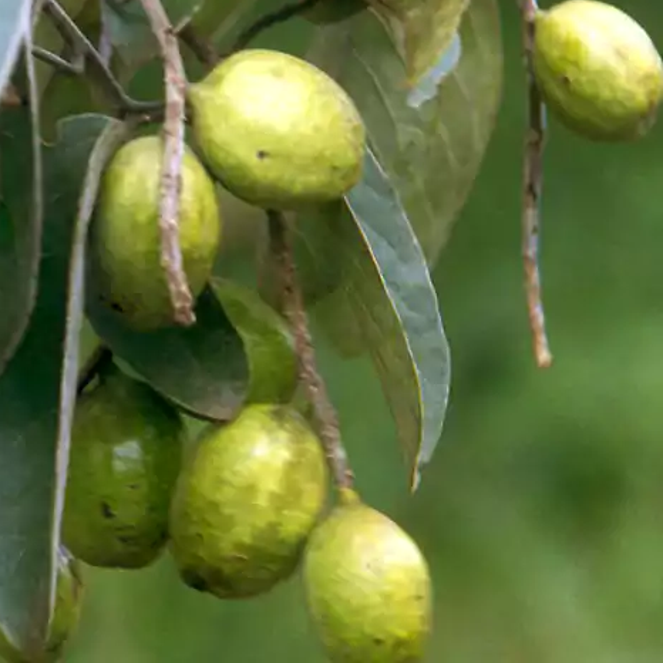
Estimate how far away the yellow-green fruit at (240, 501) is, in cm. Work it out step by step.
Opposite edges: (249, 405), (248, 597)
Actual size ≈ 2.6 cm
Size in pixels = √((249 − 248)² + (597 − 405)²) = 192 px
Focal length ≈ 3750 px
Distance from the camera = focal length × actual size ÷ size in pixels = 3750 × 2.6 ÷ 192 = 50.8 cm
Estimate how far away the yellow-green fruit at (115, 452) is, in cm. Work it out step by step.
Opposite edges: (120, 370), (93, 567)
Actual size ≈ 2.7 cm
Size in pixels = √((120 − 93)² + (567 − 370)²) = 199 px
Distance from the camera = focal length × actual size ÷ size in pixels = 3750 × 2.7 ÷ 199 = 50.9 cm
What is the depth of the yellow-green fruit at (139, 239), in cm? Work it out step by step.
Opposite edges: (154, 135), (154, 330)
Actual size ≈ 2.5 cm
Size in pixels = 330 − 135 = 195 px
Distance from the camera = focal length × actual size ÷ size in pixels = 3750 × 2.5 ÷ 195 = 48.1 cm
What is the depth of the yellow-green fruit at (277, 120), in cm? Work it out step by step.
Opposite edges: (192, 130), (365, 130)
Actual size ≈ 2.2 cm
Size in pixels = 365 − 192 = 173 px
Distance from the camera = focal length × actual size ÷ size in pixels = 3750 × 2.2 ÷ 173 = 47.7 cm
